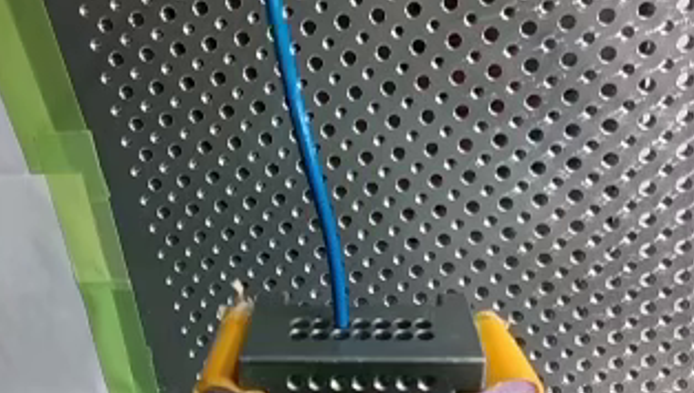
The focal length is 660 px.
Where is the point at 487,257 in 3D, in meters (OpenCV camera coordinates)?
(0.089, 0.039, 0.421)

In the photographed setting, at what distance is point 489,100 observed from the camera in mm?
386

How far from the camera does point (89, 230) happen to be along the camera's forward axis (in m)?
0.46

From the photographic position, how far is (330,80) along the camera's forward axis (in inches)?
15.56

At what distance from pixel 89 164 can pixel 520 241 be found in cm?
28.1

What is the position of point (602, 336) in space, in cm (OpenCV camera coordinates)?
(16.6, 9.2, 42.9)

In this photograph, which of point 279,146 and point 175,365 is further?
point 175,365

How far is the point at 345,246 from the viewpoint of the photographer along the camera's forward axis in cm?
43.2

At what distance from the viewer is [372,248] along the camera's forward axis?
430 mm

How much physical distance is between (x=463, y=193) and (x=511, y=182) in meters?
0.03

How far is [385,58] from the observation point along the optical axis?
387 mm

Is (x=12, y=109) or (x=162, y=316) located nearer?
(x=12, y=109)

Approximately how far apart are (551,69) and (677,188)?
0.339ft

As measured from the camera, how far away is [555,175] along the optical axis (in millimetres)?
396

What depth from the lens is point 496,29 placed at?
1.223 feet

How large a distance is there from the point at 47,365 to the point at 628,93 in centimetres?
45.3

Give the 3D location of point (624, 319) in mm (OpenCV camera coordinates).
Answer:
(178, 79, 422)

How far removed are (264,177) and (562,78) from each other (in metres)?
0.19

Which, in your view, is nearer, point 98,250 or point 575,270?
point 575,270

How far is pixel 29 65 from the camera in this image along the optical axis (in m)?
0.42

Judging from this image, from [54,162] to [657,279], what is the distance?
0.39m

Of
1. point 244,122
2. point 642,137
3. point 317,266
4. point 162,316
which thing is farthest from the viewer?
point 162,316

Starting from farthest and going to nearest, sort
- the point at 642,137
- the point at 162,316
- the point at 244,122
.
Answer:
the point at 162,316, the point at 244,122, the point at 642,137
